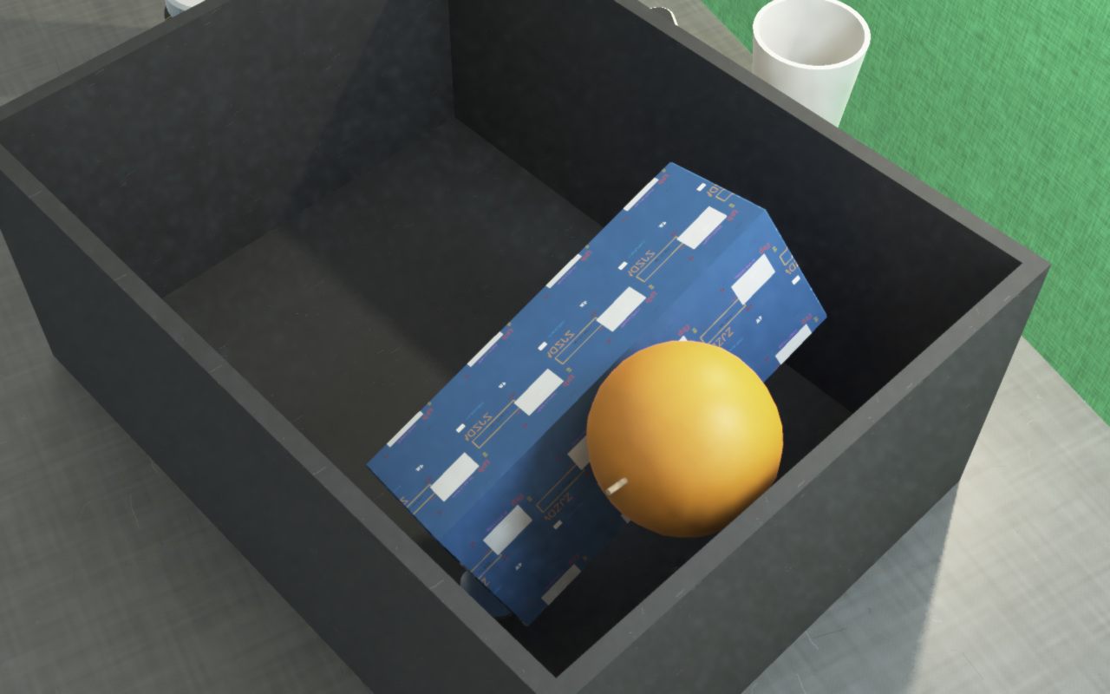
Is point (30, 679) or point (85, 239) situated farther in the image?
point (30, 679)

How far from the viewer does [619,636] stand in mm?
505

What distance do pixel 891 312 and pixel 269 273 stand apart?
0.36 m

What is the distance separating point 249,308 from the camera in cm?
81.6

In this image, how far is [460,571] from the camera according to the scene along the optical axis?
71.1 cm

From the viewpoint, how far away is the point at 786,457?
75.6cm

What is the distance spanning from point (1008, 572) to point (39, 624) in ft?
1.57

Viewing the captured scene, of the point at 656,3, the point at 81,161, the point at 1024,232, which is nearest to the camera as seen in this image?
the point at 81,161

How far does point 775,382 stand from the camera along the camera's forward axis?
2.584 ft

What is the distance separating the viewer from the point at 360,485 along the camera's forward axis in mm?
742

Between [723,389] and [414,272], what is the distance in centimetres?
32.4

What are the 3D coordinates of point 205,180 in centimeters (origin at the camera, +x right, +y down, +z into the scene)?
(-19.3, -9.2, 78.9)

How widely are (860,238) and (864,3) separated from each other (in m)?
0.67

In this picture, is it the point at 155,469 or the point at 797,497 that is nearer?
the point at 797,497

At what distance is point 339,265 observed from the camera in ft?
2.75

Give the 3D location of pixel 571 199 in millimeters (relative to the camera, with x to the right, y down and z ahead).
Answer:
(10, -90, 869)

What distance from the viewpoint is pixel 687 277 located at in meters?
0.61
